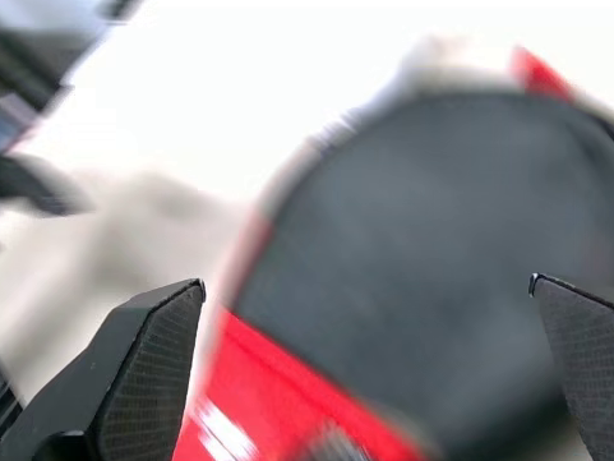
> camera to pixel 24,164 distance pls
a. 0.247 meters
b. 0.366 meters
a
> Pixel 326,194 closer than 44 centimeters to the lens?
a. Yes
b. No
a
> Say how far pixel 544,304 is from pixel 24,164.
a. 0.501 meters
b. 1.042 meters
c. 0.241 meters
c
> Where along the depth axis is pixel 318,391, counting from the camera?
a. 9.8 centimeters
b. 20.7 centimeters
b
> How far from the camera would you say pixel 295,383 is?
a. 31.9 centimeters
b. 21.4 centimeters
b
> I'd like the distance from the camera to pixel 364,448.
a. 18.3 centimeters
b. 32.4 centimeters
a
